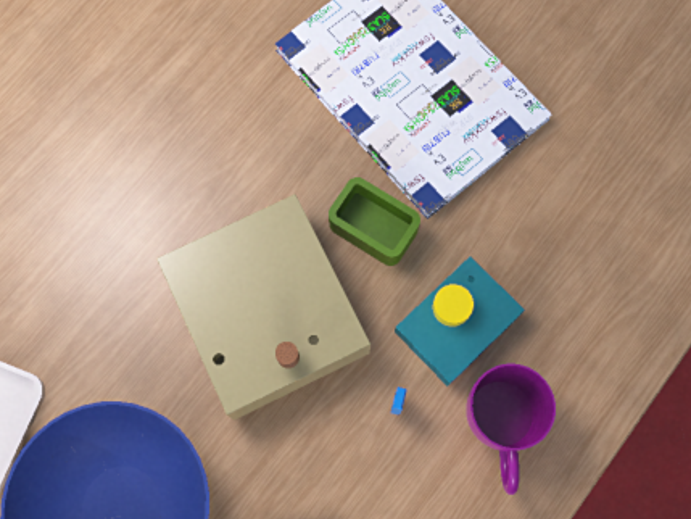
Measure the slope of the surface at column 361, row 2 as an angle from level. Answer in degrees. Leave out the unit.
0
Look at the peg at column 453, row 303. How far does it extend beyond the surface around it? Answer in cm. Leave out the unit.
1.7
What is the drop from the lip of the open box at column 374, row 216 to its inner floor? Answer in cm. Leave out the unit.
2.9
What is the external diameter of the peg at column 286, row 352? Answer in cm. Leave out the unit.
2.0
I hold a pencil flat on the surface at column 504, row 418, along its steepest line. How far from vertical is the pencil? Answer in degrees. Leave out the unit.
90
